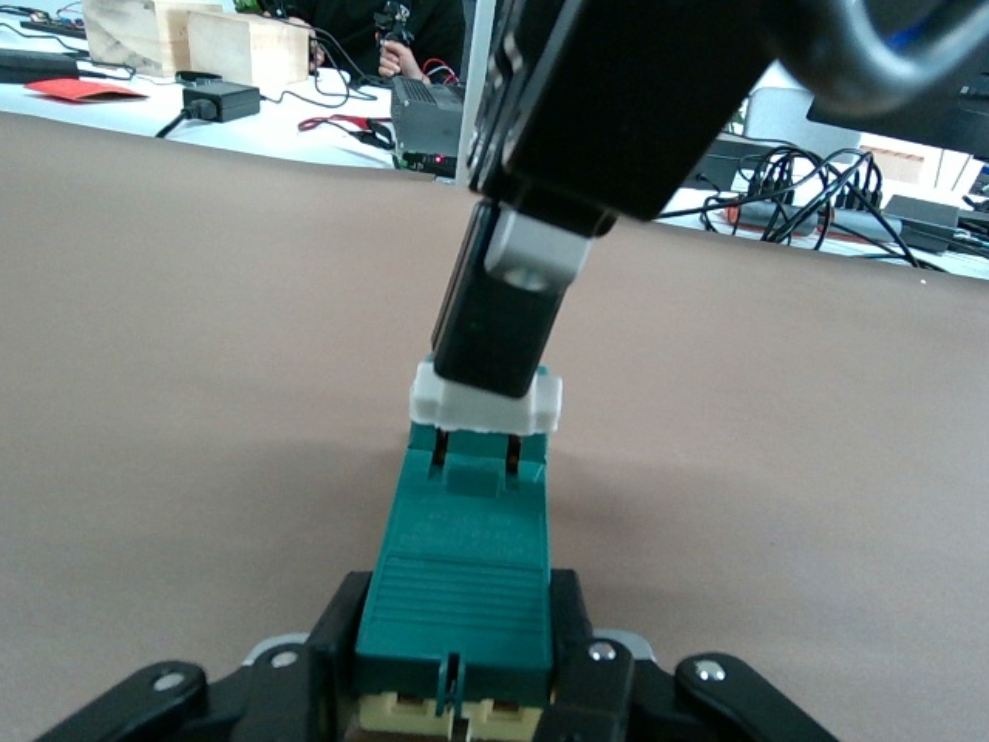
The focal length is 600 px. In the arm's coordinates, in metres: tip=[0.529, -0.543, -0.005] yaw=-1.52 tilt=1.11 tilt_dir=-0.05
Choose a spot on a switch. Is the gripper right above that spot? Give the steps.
Switch: pixel (461, 558)
Where the gripper would land: (461, 604)
Error right in the picture ≈ -0.003 m
Error up in the picture ≈ -0.007 m, after correcting for the viewing angle (in raw pixels, the point is above the landing spot)
Picture right, in the arm's axes = (cos(yaw), sin(yaw)) = (cos(-1.52), sin(-1.52)) = (0.051, -0.999)
Picture up, in the arm's axes = (-sin(yaw), cos(yaw)) = (0.999, 0.051)
Move = error right × picture right + error up × picture up = -0.003 × (0.051, -0.999) + (-0.007) × (0.999, 0.051) = (-0.007, 0.003) m
New position = tip + move = (0.529, -0.543) + (-0.007, 0.003) = (0.522, -0.540) m
Length of the move = √((-0.007)² + 0.003²) = 0.008 m
Lined up (within 0.02 m)? 0.008 < 0.02, so yes
